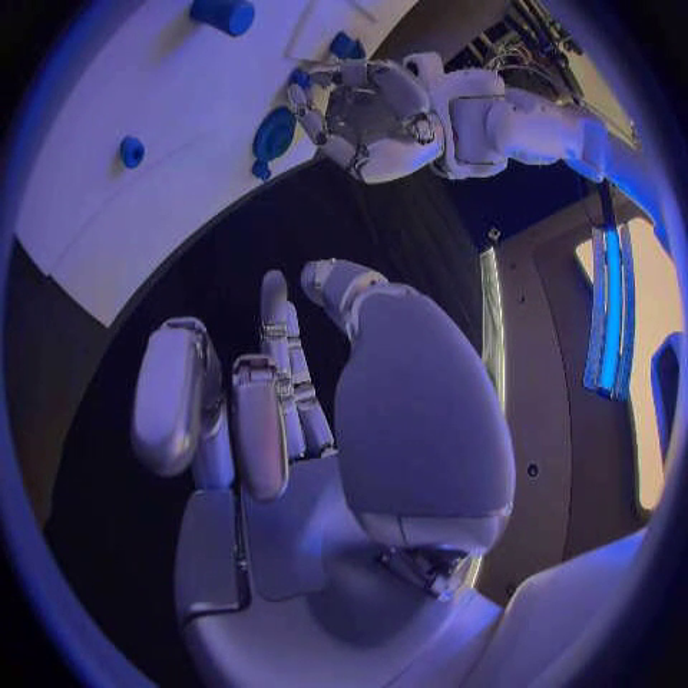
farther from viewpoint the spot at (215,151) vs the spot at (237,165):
the spot at (237,165)
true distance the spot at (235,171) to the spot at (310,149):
17.7 centimeters
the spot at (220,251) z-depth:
21.4 centimeters
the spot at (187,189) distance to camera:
12.6 centimeters
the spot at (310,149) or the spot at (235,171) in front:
the spot at (235,171)
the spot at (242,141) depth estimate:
14.4 centimeters
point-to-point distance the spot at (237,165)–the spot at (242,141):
2.8 centimeters
